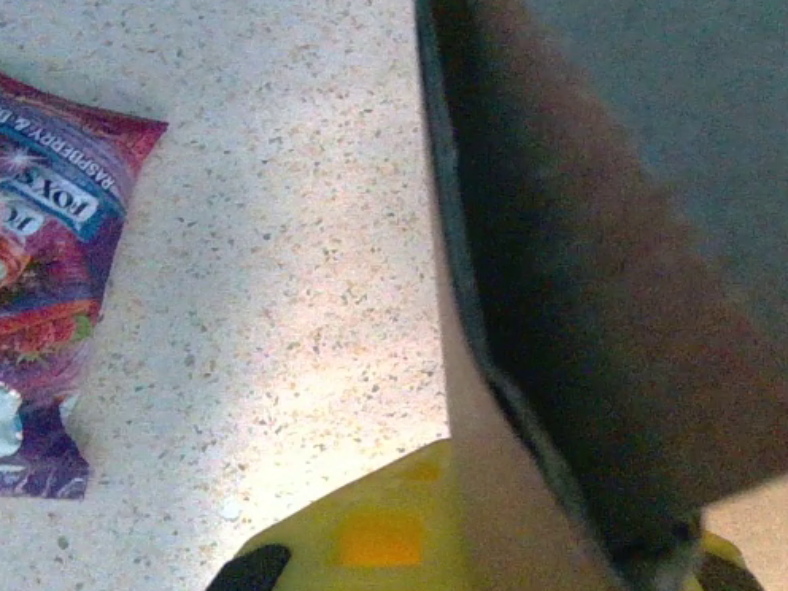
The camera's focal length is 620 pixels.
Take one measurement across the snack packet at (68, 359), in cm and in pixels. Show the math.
True size ≈ 15.4 cm
Endpoints: (68, 102), (68, 498)
Size in pixels = 498 − 102 = 396 px
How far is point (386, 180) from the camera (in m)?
0.303
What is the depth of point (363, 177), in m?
0.298
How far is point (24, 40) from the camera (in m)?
0.238
